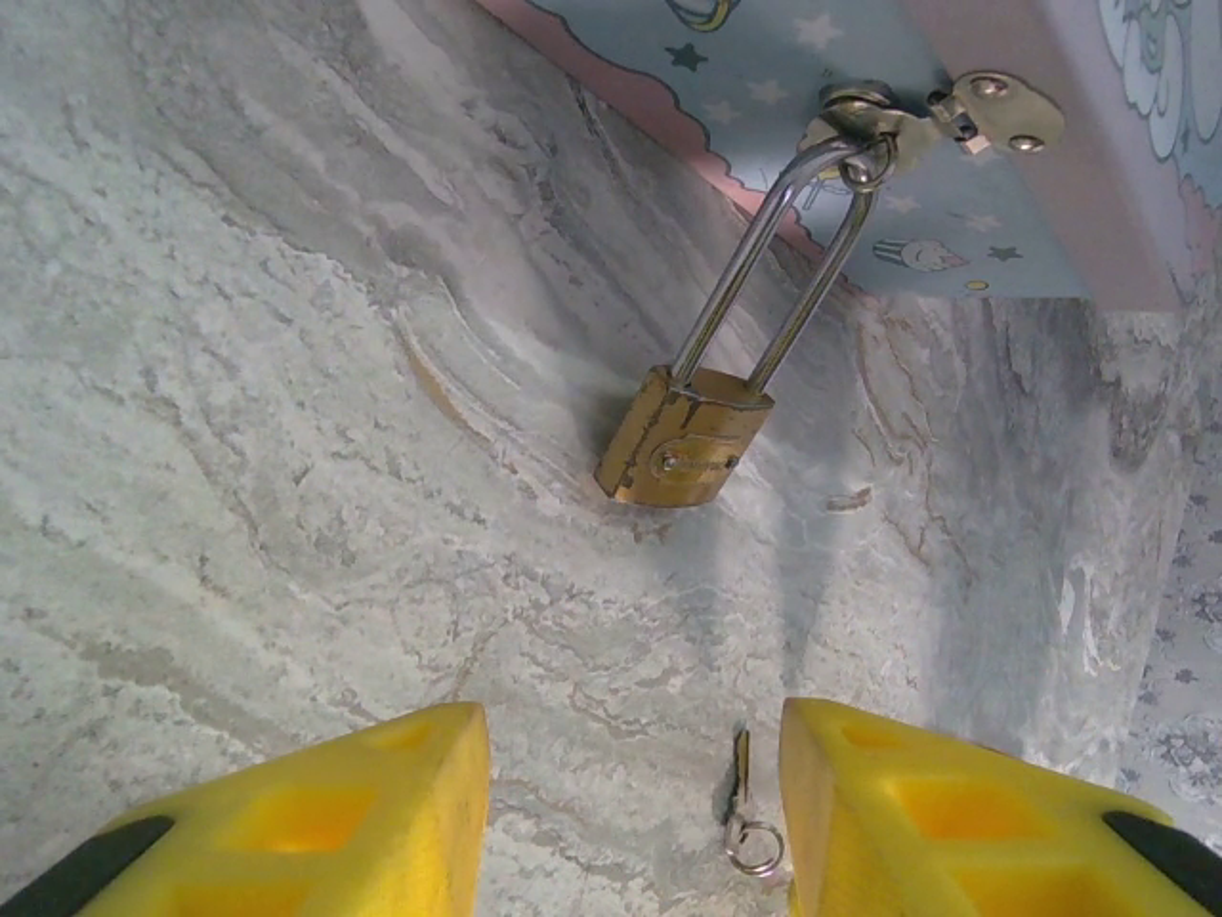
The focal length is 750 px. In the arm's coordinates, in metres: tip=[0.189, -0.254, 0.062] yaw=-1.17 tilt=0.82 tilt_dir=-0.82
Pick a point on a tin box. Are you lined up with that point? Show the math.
Tin box: pixel (766, 75)
Going straight down, the gripper lands at: (425, 626)
Error right in the picture ≈ 0.042 m
Error up in the picture ≈ 0.087 m
Picture right, in the arm's axes = (cos(yaw), sin(yaw)) = (cos(-1.17), sin(-1.17)) = (0.390, -0.921)
Picture up, in the arm's axes = (-sin(yaw), cos(yaw)) = (0.921, 0.390)
Move = error right × picture right + error up × picture up = 0.042 × (0.390, -0.921) + 0.087 × (0.921, 0.390) = (0.097, -0.005) m
Goal = tip + move = (0.189, -0.254) + (0.097, -0.005) = (0.286, -0.259) m
Length of the move = √(0.097² + (-0.005)²) = 0.097 m
Lined up (within 0.02 m)? 0.097 ≥ 0.02, so no
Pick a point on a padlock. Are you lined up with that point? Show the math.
Padlock: pixel (682, 444)
Going straight down, the gripper lands at: (425, 626)
Error right in the picture ≈ 0.043 m
Error up in the picture ≈ 0.028 m
Picture right, in the arm's axes = (cos(yaw), sin(yaw)) = (cos(-1.17), sin(-1.17)) = (0.390, -0.921)
Picture up, in the arm's axes = (-sin(yaw), cos(yaw)) = (0.921, 0.390)
Move = error right × picture right + error up × picture up = 0.043 × (0.390, -0.921) + 0.028 × (0.921, 0.390) = (0.043, -0.029) m
Goal = tip + move = (0.189, -0.254) + (0.043, -0.029) = (0.232, -0.283) m
Length of the move = √(0.043² + (-0.029)²) = 0.052 m
Lined up (within 0.02 m)? 0.052 ≥ 0.02, so no
